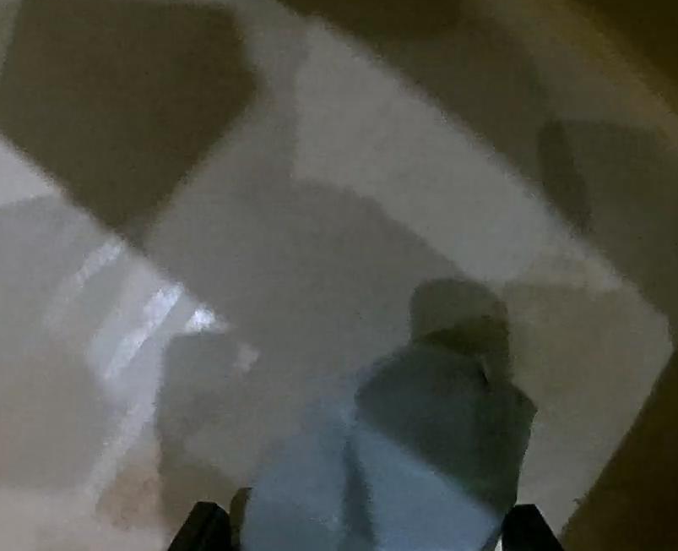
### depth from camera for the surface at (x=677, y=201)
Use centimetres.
12.5

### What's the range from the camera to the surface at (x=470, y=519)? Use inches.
3.5

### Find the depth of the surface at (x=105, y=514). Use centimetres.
9.9

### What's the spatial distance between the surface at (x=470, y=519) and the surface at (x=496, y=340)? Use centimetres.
4.2

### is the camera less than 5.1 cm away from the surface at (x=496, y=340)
no

